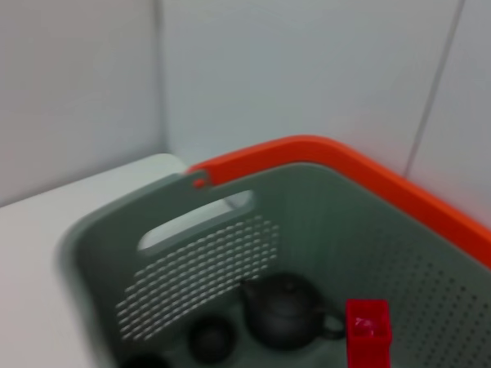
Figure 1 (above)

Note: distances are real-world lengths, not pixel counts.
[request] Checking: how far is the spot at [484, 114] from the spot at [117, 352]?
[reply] Close to 0.36 m.
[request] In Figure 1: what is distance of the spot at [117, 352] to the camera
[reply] About 0.45 m from the camera.
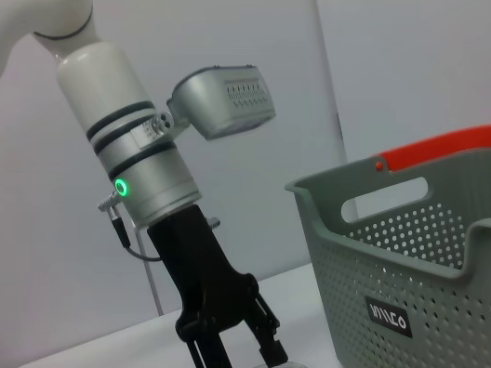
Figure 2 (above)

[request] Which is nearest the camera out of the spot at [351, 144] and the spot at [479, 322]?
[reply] The spot at [479, 322], I think.
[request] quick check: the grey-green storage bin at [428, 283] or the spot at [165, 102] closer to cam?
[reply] It looks like the grey-green storage bin at [428, 283] is nearer.
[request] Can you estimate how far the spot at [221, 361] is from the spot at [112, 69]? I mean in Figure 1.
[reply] Looks like 0.39 m.
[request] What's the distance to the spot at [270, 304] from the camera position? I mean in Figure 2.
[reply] Maybe 0.79 m.
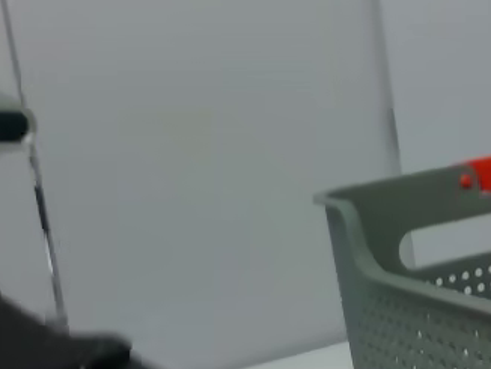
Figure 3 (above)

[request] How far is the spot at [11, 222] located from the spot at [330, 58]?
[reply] It's about 0.35 m.
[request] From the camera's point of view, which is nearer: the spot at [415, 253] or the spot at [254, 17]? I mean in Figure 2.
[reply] The spot at [415, 253] is nearer the lens.
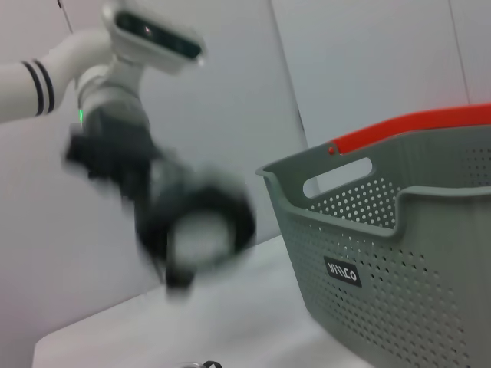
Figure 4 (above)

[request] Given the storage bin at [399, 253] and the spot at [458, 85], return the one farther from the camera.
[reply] The farther one is the spot at [458, 85].
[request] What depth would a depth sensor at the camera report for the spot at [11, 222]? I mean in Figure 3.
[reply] 0.82 m.
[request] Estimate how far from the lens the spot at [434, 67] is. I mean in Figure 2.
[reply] The camera is 0.70 m from the spot at [434, 67].
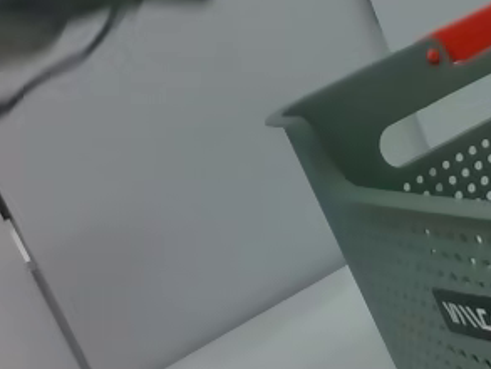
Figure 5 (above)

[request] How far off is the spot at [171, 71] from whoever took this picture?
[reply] 0.87 m from the camera.
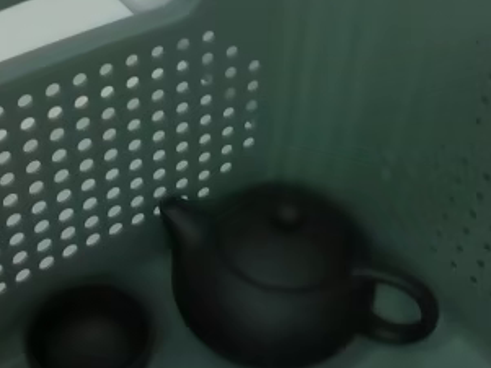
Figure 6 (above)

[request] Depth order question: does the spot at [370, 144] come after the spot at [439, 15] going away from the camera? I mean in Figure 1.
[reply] Yes.
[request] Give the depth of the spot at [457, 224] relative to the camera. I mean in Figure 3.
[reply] Close to 0.90 m.
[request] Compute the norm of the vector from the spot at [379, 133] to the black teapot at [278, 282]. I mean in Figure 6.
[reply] Close to 0.07 m.
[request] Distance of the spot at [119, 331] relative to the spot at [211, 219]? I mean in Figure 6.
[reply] 0.06 m
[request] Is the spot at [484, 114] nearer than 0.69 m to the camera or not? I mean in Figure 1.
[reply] Yes.
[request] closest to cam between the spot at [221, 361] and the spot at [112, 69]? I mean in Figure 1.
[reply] the spot at [221, 361]
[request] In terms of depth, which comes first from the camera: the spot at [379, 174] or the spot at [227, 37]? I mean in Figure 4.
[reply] That's the spot at [379, 174].
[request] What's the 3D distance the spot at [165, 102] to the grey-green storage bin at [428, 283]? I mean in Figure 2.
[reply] Around 0.57 m.
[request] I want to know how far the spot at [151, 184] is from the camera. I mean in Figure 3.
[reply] Estimated at 0.86 m.
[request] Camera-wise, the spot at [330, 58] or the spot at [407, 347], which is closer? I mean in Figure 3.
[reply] Going with the spot at [407, 347].
